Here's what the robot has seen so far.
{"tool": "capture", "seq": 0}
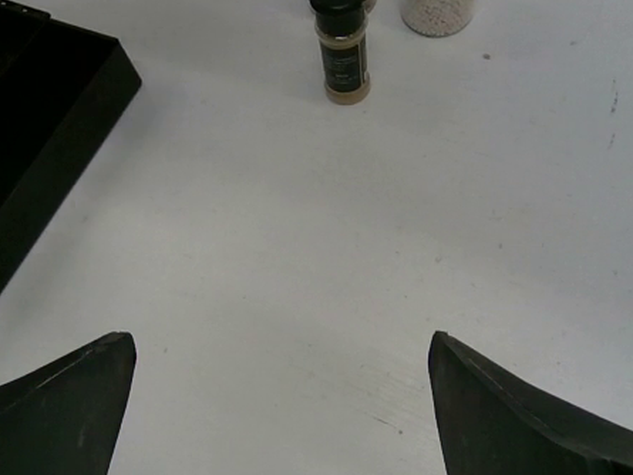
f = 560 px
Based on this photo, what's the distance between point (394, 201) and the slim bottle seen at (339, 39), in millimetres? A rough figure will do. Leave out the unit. 130
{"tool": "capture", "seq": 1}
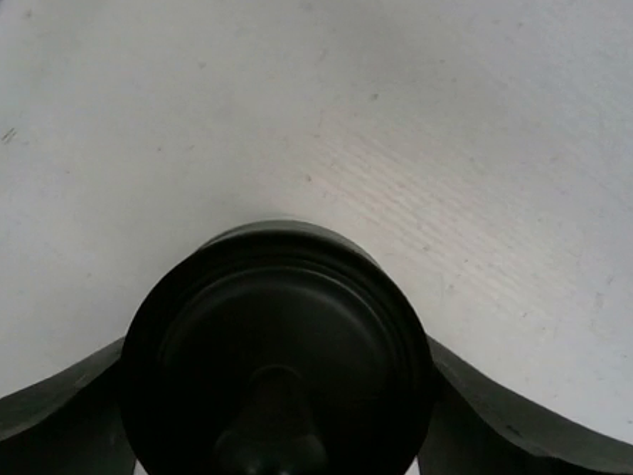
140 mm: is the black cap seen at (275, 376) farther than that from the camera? no
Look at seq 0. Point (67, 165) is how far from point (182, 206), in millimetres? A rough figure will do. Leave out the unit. 107
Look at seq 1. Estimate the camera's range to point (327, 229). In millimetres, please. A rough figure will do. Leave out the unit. 210
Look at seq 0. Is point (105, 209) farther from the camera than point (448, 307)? yes
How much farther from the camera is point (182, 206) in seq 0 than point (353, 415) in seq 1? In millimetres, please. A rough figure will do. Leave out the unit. 367
